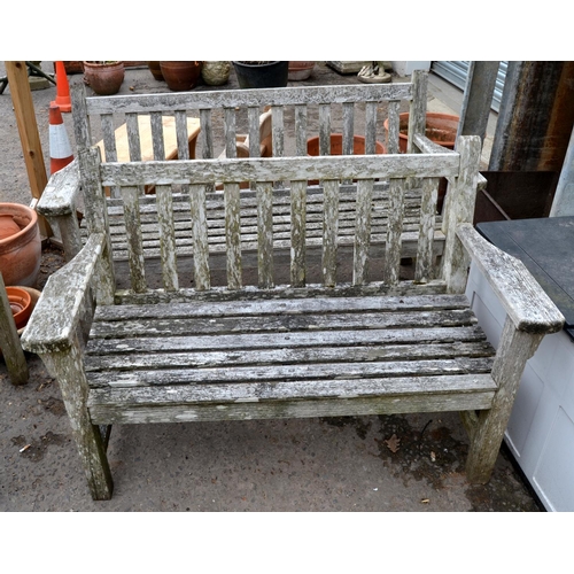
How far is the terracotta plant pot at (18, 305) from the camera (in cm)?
359.0
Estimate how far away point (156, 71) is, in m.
9.45
